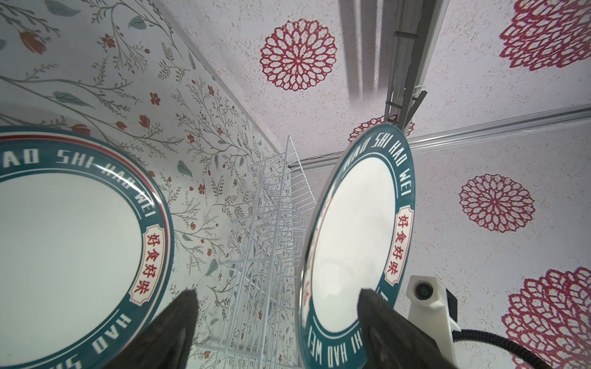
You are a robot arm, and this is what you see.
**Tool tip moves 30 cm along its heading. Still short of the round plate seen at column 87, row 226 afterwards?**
No.

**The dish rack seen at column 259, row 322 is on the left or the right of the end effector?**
left

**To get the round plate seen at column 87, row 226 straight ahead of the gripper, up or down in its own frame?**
down

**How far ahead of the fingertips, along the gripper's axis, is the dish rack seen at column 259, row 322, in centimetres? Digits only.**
22.7

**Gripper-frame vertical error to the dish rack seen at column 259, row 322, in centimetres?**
down by 38.7

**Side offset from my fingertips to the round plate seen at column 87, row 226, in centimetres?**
left by 18.4

